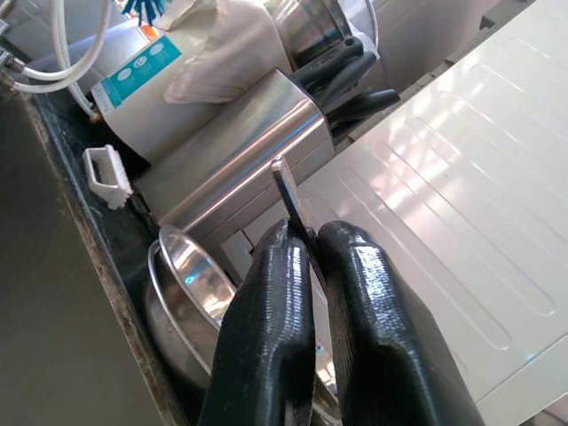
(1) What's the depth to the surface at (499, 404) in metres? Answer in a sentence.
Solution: The surface at (499, 404) sits 0.489 metres from the camera.
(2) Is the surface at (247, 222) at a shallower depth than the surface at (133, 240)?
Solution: nope
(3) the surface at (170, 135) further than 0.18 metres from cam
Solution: yep
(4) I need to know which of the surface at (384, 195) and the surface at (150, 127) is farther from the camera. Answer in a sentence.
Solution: Between the surface at (150, 127) and the surface at (384, 195), the one that lies farther from the camera is the surface at (384, 195).
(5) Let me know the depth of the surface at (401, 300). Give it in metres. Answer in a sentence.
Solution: In this image, the depth of the surface at (401, 300) is roughly 0.062 metres.
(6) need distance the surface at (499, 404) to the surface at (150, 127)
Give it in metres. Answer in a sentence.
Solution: From the surface at (499, 404) to the surface at (150, 127) it is 0.600 metres.
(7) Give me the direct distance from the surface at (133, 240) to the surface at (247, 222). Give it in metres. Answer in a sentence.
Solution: The distance separating the surface at (133, 240) and the surface at (247, 222) is roughly 0.158 metres.
